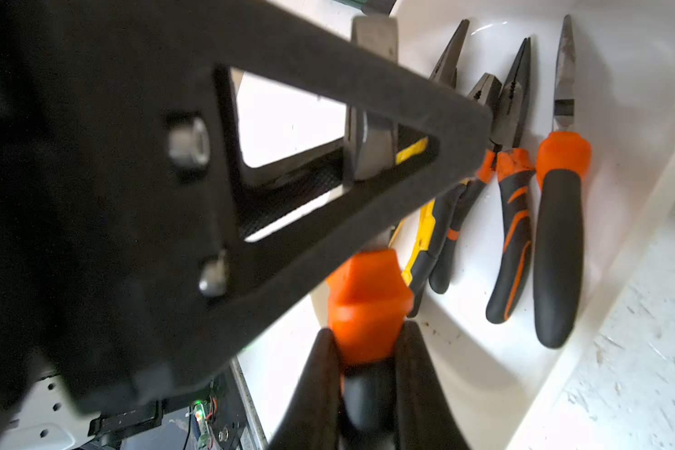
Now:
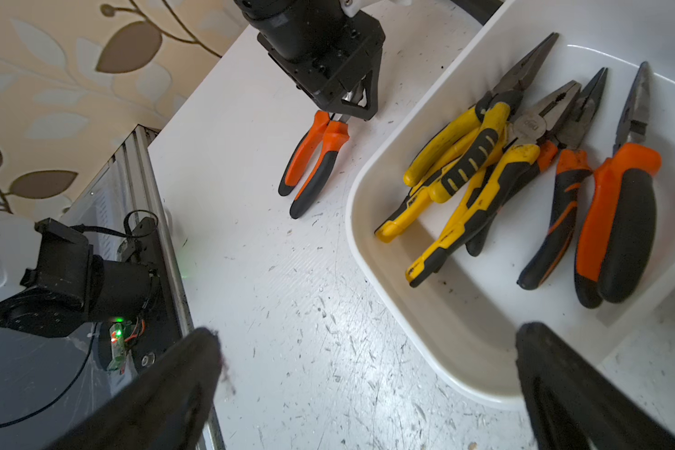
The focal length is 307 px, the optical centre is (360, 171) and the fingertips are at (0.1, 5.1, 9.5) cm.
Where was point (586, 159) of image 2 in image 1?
[526, 156]
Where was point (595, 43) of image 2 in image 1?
[510, 14]
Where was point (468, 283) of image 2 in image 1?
[448, 320]
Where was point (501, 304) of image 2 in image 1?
[480, 339]
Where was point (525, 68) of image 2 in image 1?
[439, 74]
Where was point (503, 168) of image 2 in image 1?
[435, 198]
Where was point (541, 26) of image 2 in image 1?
[448, 20]
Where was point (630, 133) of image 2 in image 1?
[554, 118]
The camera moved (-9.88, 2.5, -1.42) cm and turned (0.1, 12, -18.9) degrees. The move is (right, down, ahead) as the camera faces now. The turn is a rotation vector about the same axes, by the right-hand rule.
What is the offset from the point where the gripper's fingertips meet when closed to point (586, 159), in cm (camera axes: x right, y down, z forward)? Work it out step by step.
Same point in image 1: (526, 156)
Lens distortion: small
Corrected for the turn = (526, 156) rotated by (-0.1, -12, 18.9) degrees = (448, 198)
Shift in x = 448 - 586 = -138 px
Pixels from centre = 448 - 360 = 88 px
Depth = (focal length * move right - pixels from centre * move ahead) / shift = (307 * (-9.88) - 88 * (-1.42)) / (-138) = (-3033.16 - (-124.96)) / (-138) = -2908.2 / (-138) = 21.1 cm
Right of the camera = (x - centre x) * depth / focal length = (586 - 360) * 21.1 / 307 = 15.5 cm
Down from the camera = (y - centre y) * depth / focal length = (159 - 171) * 21.1 / 307 = -0.8 cm
Offset = (right, down, depth) - fingertips = (15.5, -0.8, 21.1) - (0.1, 5.1, 9.5) = (15.4, -5.9, 11.6) cm
Is that point where the fingertips would close? no
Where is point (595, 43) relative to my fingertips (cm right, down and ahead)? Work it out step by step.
Same point in image 1: (510, 14)
Lens distortion: small
Corrected for the turn = (510, 14) rotated by (-0.1, -12, 18.9) degrees = (475, 70)
Shift in x = 475 - 595 = -120 px
Pixels from centre = 475 - 360 = 115 px
Depth = (focal length * move right - pixels from centre * move ahead) / shift = (307 * (-9.88) - 115 * (-1.42)) / (-120) = (-3033.16 - (-163.3)) / (-120) = -2869.86 / (-120) = 23.9 cm
Right of the camera ≈ 18.3 cm
Down from the camera ≈ -9.3 cm
Offset = (right, down, depth) - fingertips = (18.3, -9.3, 23.9) - (0.1, 5.1, 9.5) = (18.2, -14.4, 14.4) cm
Is that point where the fingertips would close? no
